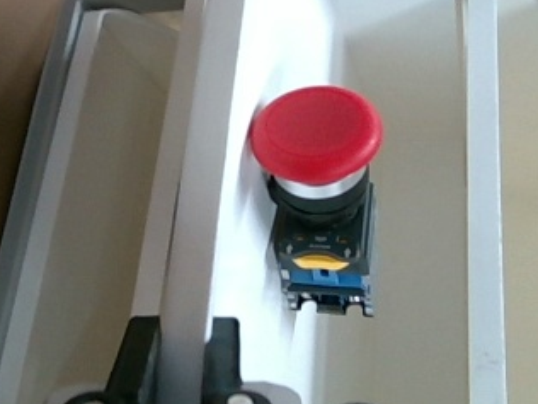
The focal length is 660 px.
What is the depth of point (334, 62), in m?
0.298
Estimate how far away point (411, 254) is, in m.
0.277
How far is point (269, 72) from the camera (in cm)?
21.8
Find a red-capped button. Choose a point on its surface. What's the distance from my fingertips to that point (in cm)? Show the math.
Where the fingertips would meet: at (183, 356), depth ≈ 16.4 cm
Red-capped button: at (315, 133), depth ≈ 18.4 cm
Ahead = object depth − fingertip depth = 18.4 − 16.4 = 2.0 cm
Right of the fingertips ≈ 3.6 cm
Down from the fingertips ≈ -5.5 cm
Total distance = √(ahead² + right² + down²) = √(2.0² + 3.6² + (-5.5)²) = 6.9 cm
